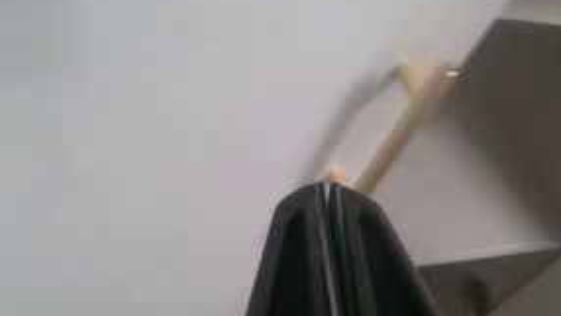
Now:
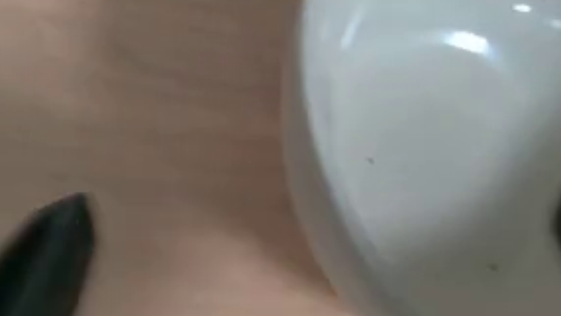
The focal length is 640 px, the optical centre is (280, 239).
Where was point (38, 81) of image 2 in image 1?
out of view
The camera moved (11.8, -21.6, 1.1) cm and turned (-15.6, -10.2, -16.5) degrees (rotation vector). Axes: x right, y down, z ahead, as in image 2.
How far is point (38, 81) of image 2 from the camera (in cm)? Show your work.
Match in image 1: out of view, so can't triangulate
Estimated depth: about 14.3 cm
